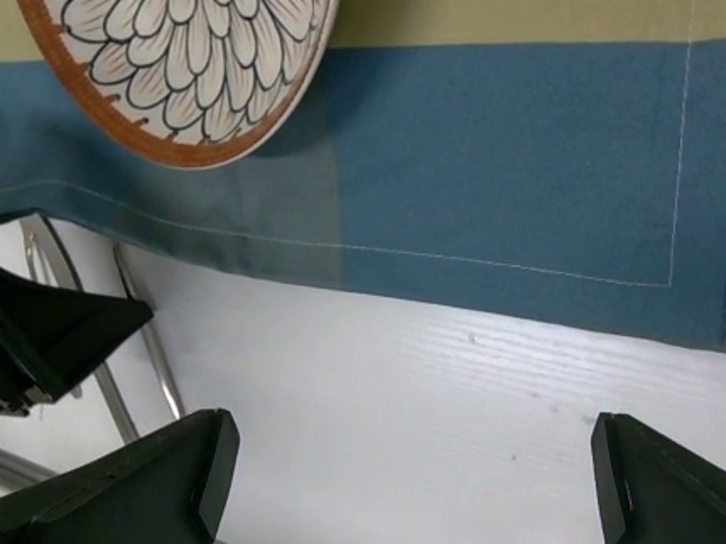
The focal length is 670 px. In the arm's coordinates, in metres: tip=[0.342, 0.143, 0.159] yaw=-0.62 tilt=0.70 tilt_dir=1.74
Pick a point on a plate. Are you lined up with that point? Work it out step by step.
Plate: pixel (188, 27)
Where the gripper would land, going straight down: (607, 272)
Offset right in the picture ≈ -0.209 m
Offset up in the picture ≈ 0.091 m
Picture right, in the arm's axes = (cos(yaw), sin(yaw)) = (cos(-0.62), sin(-0.62)) = (0.814, -0.581)
Picture up, in the arm's axes = (-sin(yaw), cos(yaw)) = (0.581, 0.814)
Move = offset right × picture right + offset up × picture up = -0.209 × (0.814, -0.581) + 0.091 × (0.581, 0.814) = (-0.117, 0.196) m
New position = tip + move = (0.342, 0.143) + (-0.117, 0.196) = (0.225, 0.339) m
Distance to move = √((-0.117)² + 0.196²) = 0.228 m
Lined up (within 0.02 m)? 0.228 ≥ 0.02, so no
